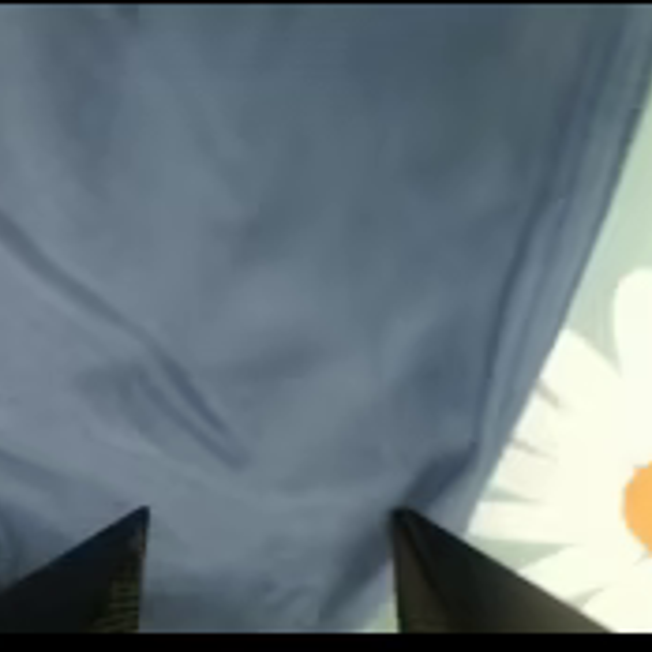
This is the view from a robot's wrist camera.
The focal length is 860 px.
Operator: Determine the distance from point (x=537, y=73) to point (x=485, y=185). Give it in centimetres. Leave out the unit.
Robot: 2.5
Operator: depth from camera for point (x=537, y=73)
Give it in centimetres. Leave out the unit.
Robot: 16.6
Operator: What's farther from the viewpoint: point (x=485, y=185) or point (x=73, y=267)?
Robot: point (x=73, y=267)
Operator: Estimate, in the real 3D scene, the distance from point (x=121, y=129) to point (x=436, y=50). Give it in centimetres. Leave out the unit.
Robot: 7.4
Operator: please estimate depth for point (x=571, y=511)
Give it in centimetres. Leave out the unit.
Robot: 22.5
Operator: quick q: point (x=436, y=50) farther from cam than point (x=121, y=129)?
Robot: No
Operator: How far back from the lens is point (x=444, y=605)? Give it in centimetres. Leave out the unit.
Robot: 16.0
